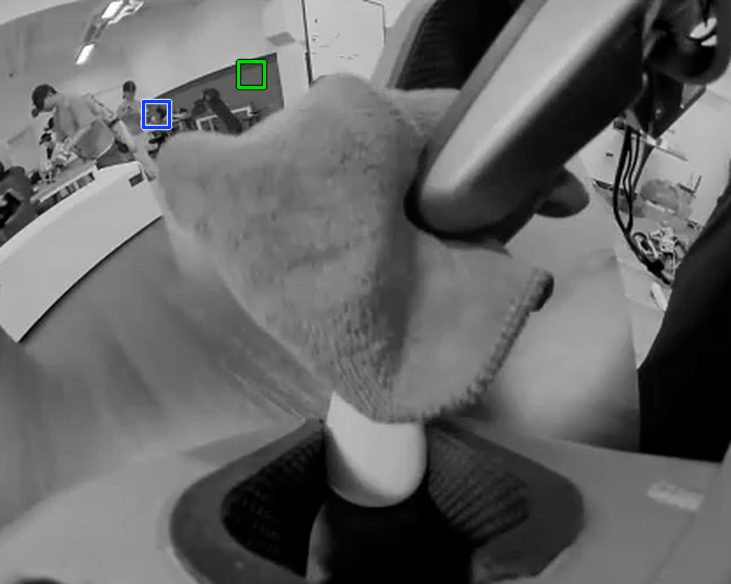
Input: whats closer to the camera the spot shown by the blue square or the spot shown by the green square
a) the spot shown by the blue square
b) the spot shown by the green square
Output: b
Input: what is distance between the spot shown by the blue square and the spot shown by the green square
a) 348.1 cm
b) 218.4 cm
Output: a
